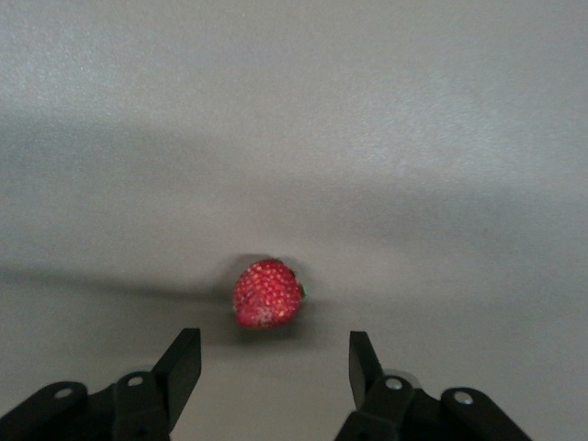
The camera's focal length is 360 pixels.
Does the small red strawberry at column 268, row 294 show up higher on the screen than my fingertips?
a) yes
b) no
a) yes

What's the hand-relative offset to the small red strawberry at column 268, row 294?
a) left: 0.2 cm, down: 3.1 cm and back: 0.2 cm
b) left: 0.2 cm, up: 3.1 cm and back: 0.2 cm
b) left: 0.2 cm, up: 3.1 cm and back: 0.2 cm

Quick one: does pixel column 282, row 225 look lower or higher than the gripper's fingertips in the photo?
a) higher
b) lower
a) higher

